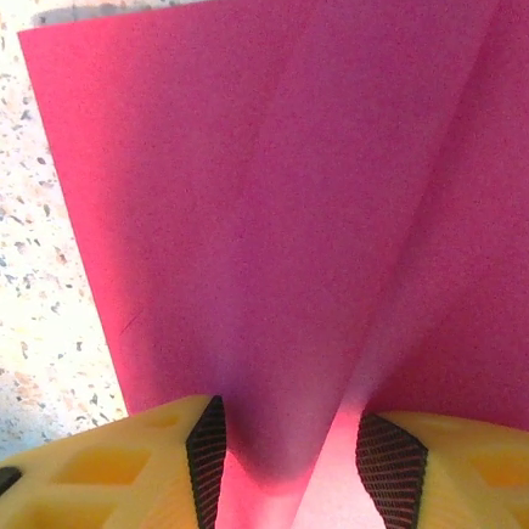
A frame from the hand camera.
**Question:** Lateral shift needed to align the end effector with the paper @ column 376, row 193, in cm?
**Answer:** 1.1 centimeters to the right or so.

